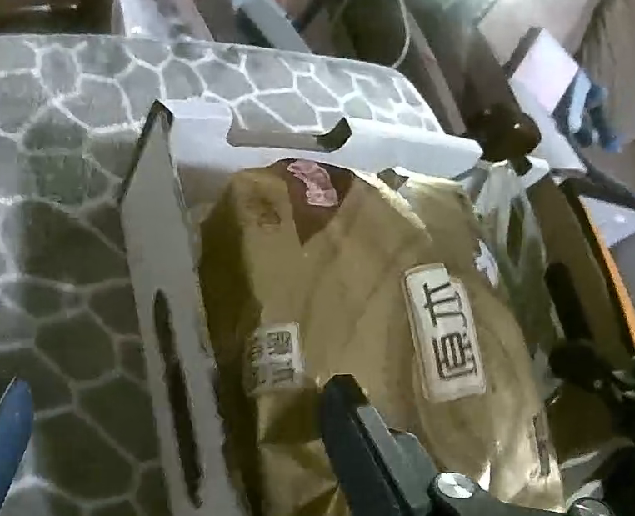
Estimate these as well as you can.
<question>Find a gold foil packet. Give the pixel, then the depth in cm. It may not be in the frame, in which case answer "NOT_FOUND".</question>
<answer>(362, 314), 14.4 centimeters</answer>
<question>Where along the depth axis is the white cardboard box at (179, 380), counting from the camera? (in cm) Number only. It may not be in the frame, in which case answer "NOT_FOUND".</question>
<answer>14.5</answer>
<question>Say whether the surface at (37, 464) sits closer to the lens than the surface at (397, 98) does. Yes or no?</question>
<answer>Yes.</answer>
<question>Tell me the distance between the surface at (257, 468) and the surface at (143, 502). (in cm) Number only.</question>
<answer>6.0</answer>
